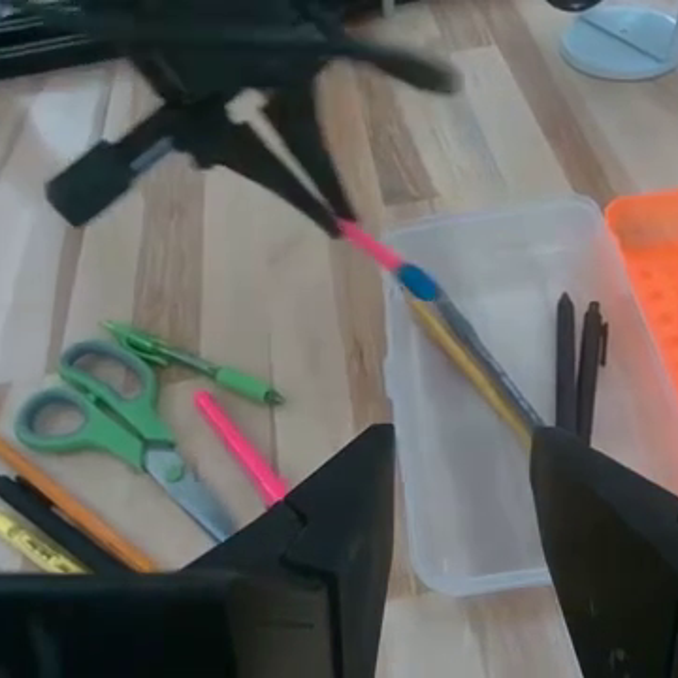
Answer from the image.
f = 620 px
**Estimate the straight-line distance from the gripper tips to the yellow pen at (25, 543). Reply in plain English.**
The yellow pen at (25, 543) sits 0.294 meters from the gripper's fingertips.

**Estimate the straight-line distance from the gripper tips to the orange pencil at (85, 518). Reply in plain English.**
The orange pencil at (85, 518) sits 0.279 meters from the gripper's fingertips.

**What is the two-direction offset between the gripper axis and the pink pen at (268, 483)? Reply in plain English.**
The in-plane displacement from the gripper axis to the pink pen at (268, 483) amounts to 0.081 meters left and 0.120 meters down.

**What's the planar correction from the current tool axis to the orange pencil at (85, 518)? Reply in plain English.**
Aligning the claw with the orange pencil at (85, 518) in the gripper's frame takes 0.176 meters left and 0.138 meters down.

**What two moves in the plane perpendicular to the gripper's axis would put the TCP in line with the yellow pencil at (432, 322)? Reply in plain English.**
The sideways and vertical offset from the gripper's axis to the yellow pencil at (432, 322) is 0.004 meters right and 0.058 meters down.

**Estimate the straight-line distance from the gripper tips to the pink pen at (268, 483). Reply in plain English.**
The pink pen at (268, 483) sits 0.225 meters from the gripper's fingertips.

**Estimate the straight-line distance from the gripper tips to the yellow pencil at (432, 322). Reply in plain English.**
The yellow pencil at (432, 322) sits 0.252 meters from the gripper's fingertips.

